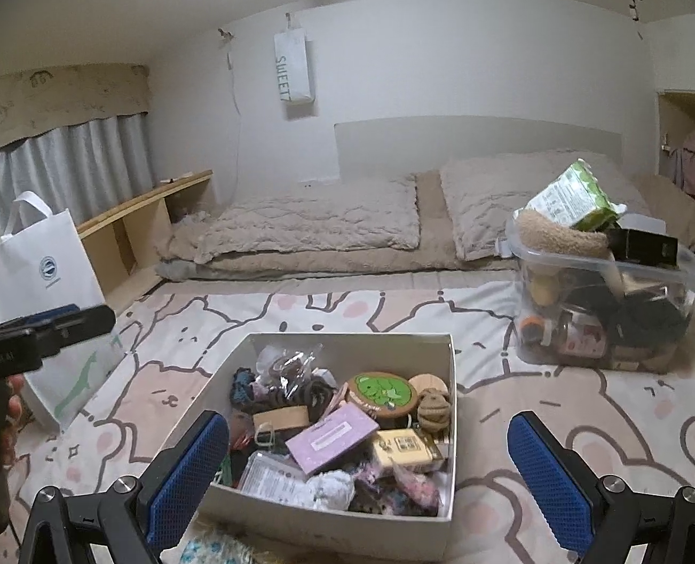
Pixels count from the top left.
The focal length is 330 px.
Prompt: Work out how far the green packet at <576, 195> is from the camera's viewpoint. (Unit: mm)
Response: 391

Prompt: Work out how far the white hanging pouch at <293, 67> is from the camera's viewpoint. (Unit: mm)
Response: 972

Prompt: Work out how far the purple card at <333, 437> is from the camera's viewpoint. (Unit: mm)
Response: 325

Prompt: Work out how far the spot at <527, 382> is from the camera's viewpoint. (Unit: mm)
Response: 441

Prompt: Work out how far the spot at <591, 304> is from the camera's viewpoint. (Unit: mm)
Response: 398

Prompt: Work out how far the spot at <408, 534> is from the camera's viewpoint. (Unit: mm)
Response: 204

